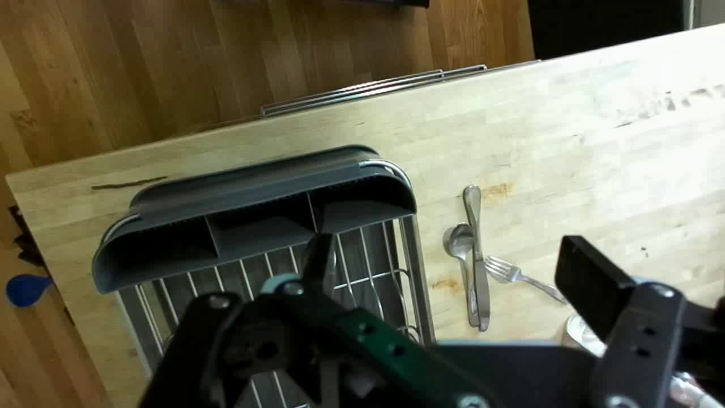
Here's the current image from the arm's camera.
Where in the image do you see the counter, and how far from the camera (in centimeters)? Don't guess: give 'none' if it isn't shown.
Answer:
(567,187), 65.3 cm
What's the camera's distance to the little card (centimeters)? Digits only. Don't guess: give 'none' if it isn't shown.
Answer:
none
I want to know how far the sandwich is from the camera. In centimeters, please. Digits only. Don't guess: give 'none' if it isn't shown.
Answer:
none
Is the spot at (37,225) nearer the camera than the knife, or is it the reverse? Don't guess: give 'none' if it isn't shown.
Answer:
spot at (37,225)
